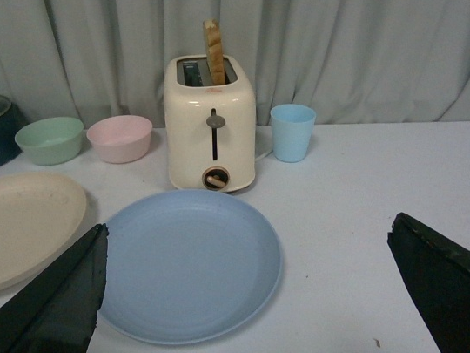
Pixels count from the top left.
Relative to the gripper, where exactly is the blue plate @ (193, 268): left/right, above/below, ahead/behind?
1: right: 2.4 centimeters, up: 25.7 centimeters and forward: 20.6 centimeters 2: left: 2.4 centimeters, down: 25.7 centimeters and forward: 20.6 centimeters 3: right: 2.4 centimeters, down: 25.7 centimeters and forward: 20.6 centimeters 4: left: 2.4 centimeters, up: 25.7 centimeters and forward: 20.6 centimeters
2

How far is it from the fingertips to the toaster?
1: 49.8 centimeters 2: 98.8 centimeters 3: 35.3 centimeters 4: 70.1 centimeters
3

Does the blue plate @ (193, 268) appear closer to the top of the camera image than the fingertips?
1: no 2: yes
1

